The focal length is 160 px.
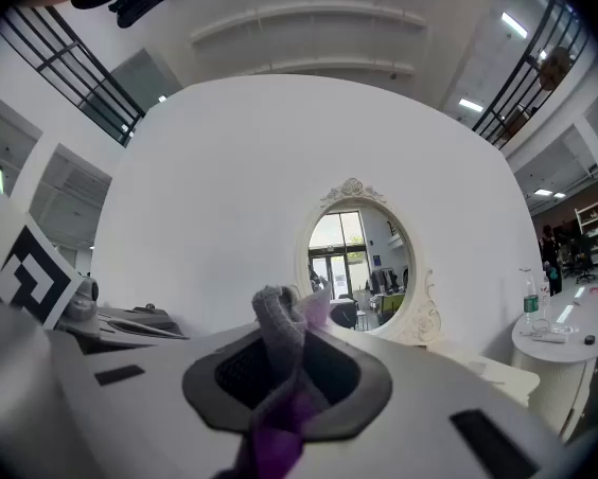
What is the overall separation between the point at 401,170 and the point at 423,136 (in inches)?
16.21

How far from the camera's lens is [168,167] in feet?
2.867

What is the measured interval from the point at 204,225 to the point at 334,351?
834mm

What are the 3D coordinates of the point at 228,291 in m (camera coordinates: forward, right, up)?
(0.640, -0.305, -0.228)

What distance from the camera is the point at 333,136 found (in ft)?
2.618

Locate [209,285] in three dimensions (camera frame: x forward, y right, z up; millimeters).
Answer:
(654, -407, -210)

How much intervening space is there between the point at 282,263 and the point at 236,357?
59.0 cm

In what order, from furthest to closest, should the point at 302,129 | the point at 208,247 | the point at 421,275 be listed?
the point at 302,129 > the point at 208,247 > the point at 421,275

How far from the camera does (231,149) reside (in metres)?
0.835

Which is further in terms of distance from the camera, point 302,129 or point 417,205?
point 302,129

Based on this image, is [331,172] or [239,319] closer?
[239,319]

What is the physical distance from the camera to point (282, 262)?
64.9cm

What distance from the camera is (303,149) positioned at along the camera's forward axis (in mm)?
785

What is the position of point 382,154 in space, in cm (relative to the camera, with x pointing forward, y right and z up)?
(74.6, 44.0, 44.9)

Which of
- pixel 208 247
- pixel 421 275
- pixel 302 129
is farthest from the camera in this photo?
pixel 302 129

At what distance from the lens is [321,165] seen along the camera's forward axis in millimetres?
749

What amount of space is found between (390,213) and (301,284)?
0.497 meters

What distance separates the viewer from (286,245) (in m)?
0.665

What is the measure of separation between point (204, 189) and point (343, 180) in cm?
72.7

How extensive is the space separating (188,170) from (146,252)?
0.570 m

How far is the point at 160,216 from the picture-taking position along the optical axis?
0.777m

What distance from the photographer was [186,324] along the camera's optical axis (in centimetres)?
61.7
